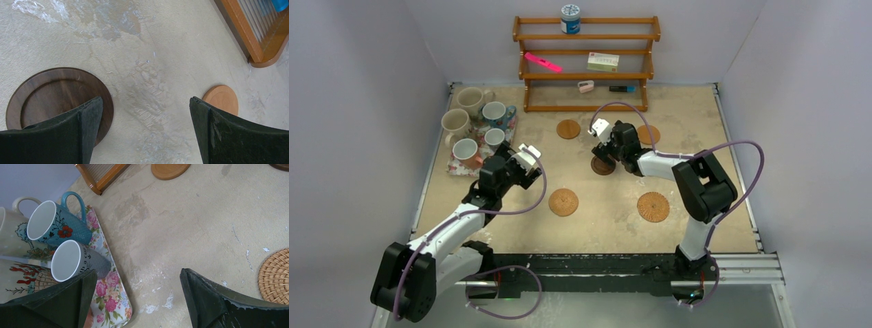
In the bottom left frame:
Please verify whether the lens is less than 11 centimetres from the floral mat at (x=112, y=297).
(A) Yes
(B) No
(B)
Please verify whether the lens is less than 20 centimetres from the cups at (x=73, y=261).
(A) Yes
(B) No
(B)
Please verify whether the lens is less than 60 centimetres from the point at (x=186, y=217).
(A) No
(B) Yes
(B)
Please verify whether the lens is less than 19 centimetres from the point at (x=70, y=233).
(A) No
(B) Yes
(A)
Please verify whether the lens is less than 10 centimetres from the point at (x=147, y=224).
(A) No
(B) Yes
(A)
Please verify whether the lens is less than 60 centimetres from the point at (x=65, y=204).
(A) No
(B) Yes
(B)
